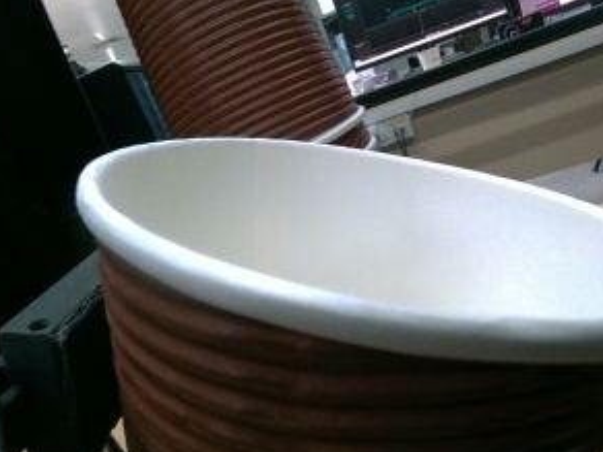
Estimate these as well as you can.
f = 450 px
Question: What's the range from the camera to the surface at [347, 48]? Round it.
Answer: 1.7 m

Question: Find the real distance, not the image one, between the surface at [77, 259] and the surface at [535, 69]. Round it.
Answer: 1.5 m

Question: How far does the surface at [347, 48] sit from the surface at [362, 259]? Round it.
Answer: 1.8 m

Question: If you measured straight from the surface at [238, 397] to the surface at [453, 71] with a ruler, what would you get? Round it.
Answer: 1.2 m

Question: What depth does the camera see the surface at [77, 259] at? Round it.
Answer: 1.4 m

